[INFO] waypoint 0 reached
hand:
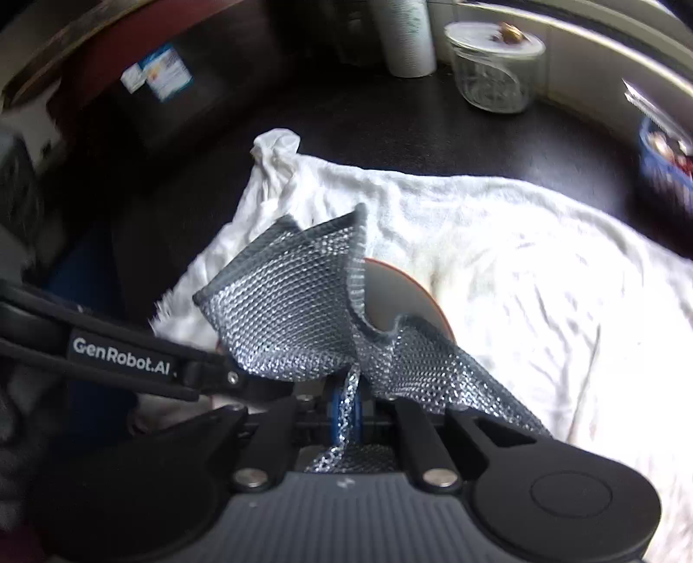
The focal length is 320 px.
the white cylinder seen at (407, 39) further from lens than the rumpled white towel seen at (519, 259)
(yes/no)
Yes.

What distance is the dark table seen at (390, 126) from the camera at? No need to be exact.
12 inches.

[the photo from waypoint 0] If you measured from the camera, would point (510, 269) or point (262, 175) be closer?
Point (510, 269).

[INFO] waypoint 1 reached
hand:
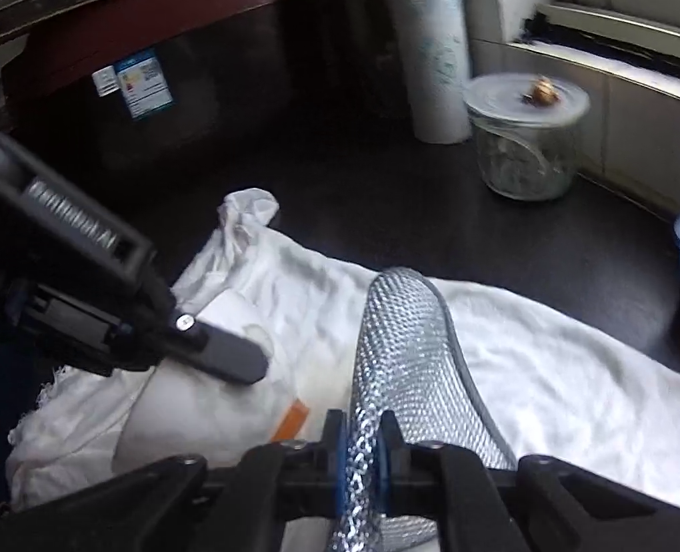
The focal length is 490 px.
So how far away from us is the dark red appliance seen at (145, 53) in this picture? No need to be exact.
17 inches.

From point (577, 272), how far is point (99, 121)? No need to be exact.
18 inches.

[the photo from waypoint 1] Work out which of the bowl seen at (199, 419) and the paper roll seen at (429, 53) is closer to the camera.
The bowl.

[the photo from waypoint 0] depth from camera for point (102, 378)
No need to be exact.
3 inches.

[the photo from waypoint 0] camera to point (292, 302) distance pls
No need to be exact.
5 inches.

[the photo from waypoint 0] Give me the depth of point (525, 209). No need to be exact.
8 inches.

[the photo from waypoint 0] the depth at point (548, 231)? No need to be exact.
8 inches.

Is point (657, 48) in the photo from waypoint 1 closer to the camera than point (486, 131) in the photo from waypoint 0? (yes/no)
No.

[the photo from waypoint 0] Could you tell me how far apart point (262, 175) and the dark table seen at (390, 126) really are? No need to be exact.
6 inches.

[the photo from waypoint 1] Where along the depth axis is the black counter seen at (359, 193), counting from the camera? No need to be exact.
18 inches.

